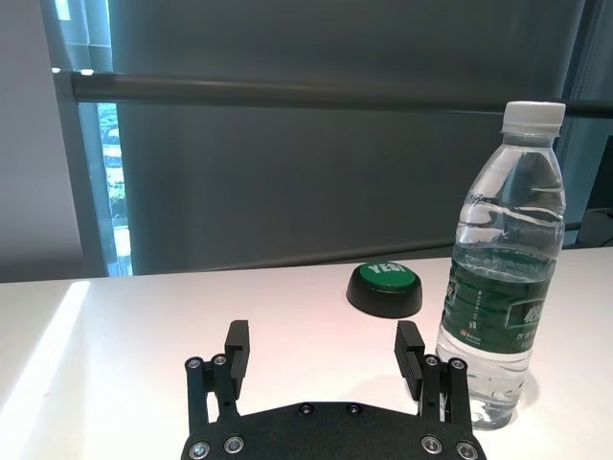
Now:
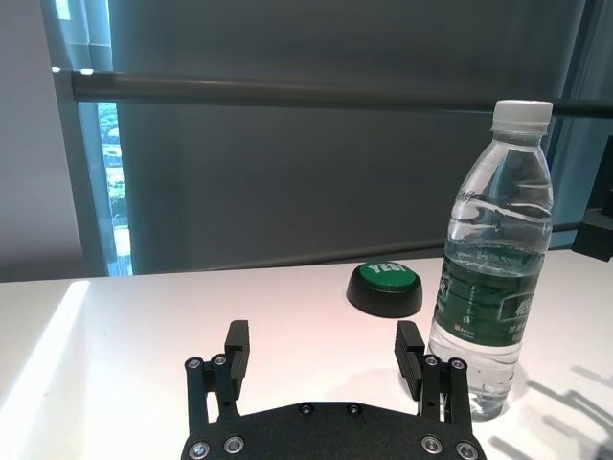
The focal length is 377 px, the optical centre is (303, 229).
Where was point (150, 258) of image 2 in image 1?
[150, 258]
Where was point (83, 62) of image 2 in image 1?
[83, 63]
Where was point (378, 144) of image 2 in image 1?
[379, 144]
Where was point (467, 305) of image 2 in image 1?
[474, 310]
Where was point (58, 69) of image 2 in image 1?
[58, 70]
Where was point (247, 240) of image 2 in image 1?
[247, 240]
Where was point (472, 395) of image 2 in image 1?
[480, 403]
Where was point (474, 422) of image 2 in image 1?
[482, 429]
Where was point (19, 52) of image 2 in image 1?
[18, 51]
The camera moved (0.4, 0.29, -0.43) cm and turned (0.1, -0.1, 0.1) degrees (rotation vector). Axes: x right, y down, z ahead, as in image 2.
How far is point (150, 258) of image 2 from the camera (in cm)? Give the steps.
Same point in image 1: (150, 258)
Lens distortion: small
Corrected for the turn = (150, 258) rotated by (-0.1, 0.1, -0.1) degrees = (151, 259)
Disparity in x = 151 - 150 = 1 px, too small to triangulate
Depth ≈ 93.2 cm
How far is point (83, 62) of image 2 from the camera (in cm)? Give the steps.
Same point in image 1: (83, 63)
Lens distortion: small
Corrected for the turn = (83, 63) rotated by (-0.1, 0.1, -0.1) degrees = (84, 64)
Disparity in y = 64 - 62 = 2 px, too small to triangulate
Depth ≈ 78.4 cm
